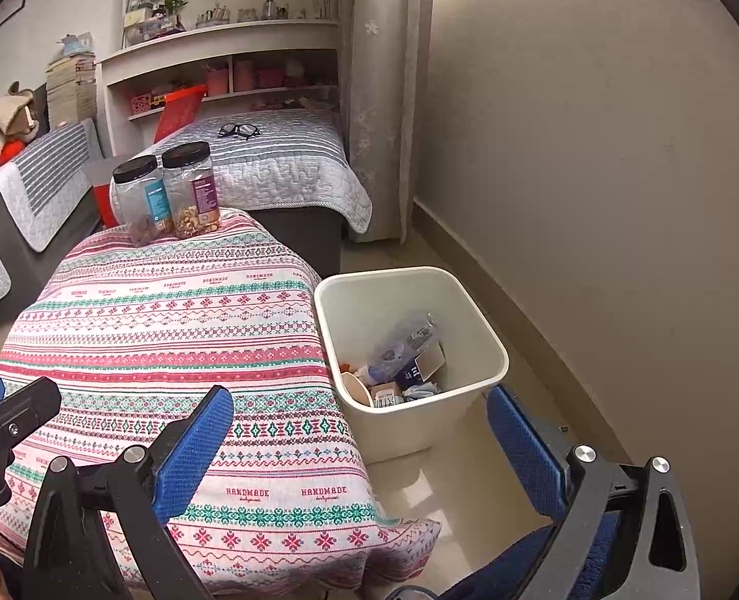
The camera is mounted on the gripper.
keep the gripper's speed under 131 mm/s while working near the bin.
Operator: From where this photo was taken, how far away is point (175, 64)? (Unit: centimeters)
Robot: 68.9 cm
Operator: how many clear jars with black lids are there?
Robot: there are two of them.
Operator: If I'm looking through this camera, how far away is the wall near (591, 174)? (Unit: centimeters)
Robot: 45.0 cm
Operator: Which one is closer to the lens, point (280, 131) or the cream waste bin near (484, 336), in this image?
Robot: The cream waste bin near (484, 336)
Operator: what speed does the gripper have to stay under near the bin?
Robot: 131 mm/s
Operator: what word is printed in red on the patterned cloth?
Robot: handmade
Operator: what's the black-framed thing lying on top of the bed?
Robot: a pair of glasses
